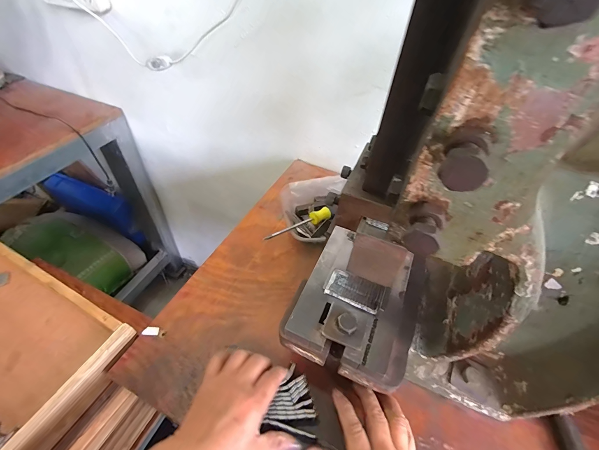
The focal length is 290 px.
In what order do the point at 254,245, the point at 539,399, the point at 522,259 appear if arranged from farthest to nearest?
1. the point at 254,245
2. the point at 539,399
3. the point at 522,259

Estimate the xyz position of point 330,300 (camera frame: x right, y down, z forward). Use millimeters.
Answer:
(33, 79, 307)

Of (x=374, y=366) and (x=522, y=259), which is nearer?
(x=522, y=259)

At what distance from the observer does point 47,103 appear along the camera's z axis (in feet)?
2.543

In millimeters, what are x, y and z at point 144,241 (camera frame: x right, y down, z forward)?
(-620, 65, 1166)

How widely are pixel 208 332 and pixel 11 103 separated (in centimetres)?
88.8

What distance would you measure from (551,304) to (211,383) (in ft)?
1.091

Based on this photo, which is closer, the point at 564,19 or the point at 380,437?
the point at 564,19

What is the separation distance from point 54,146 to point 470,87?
86.0 cm

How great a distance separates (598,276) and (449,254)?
159 millimetres

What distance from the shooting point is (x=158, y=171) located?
91.8cm

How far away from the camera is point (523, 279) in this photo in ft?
0.615

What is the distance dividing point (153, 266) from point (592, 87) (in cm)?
125.7

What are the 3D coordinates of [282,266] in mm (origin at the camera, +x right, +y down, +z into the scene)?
(-26, 64, 454)

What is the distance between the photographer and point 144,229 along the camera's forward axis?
3.709 feet

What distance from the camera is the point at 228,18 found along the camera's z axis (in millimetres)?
505

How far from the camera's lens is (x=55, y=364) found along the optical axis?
0.349 m

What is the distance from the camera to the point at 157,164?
894 mm

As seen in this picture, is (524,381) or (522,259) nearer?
(522,259)

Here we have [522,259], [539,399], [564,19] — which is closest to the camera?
[564,19]

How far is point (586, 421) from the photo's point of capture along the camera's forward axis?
338 mm

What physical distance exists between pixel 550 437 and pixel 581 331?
0.147 meters

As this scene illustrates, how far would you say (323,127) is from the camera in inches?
24.03
